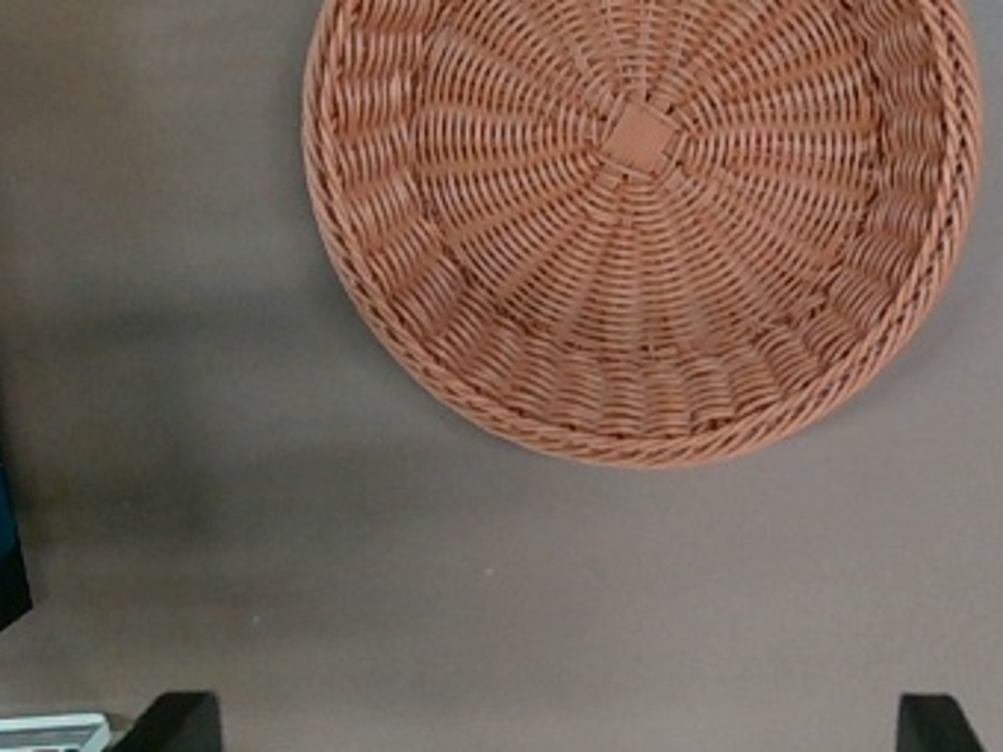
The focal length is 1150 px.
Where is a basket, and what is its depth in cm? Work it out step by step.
Location: (641, 92)
Edges: (305, 122), (977, 122)
Size in pixels = 977 − 305 = 672 px
Actual size ≈ 29.2 cm
Depth = focal length × actual size / size in pixels = 1150 × 29.2 / 672 = 50.0 cm
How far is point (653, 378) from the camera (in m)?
0.560
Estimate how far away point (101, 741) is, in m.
0.633
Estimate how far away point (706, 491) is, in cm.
59.1
